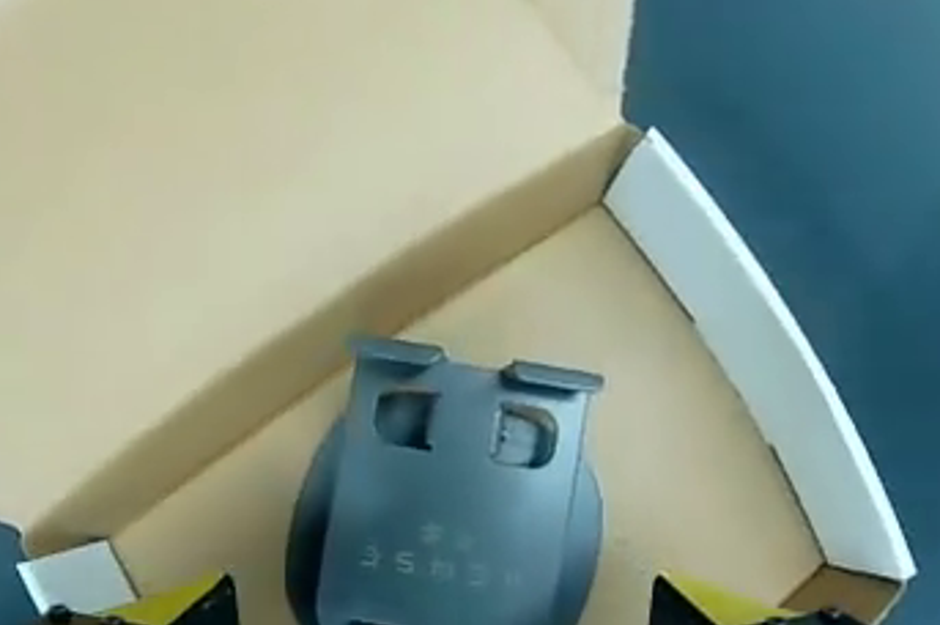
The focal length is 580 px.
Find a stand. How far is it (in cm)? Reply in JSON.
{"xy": [445, 546], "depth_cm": 14.5}
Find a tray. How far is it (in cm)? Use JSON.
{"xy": [765, 398], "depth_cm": 15.3}
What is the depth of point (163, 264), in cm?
12.5
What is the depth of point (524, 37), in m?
0.130
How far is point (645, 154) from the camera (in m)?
0.141
